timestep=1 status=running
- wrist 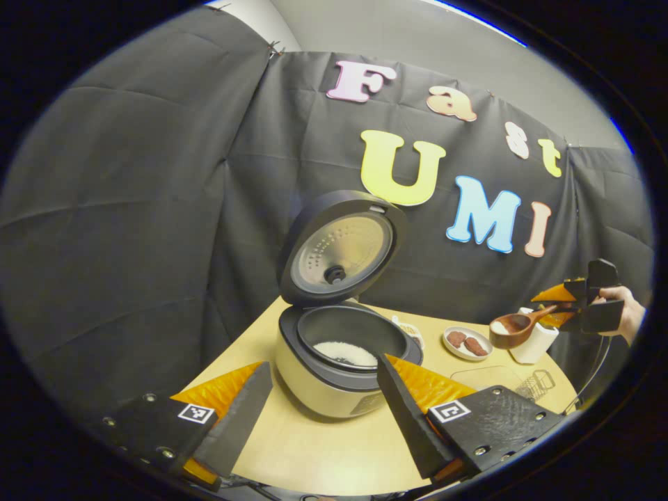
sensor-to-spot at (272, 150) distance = 863mm
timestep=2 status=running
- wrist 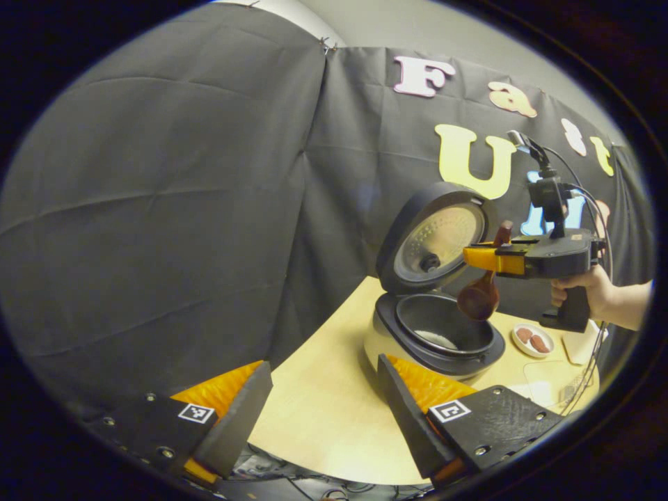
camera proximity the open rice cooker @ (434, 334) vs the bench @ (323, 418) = The bench
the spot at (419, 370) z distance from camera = 111mm
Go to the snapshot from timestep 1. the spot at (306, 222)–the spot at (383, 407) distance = 458mm
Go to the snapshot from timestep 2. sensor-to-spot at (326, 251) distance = 1051mm
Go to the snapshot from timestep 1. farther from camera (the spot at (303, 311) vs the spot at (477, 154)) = The spot at (477, 154)
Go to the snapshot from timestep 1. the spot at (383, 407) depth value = 357mm
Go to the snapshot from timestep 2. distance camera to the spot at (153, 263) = 502mm
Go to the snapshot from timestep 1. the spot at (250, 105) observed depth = 820mm
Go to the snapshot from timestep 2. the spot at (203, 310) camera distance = 676mm
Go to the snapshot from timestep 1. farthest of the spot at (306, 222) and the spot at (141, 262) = The spot at (141, 262)
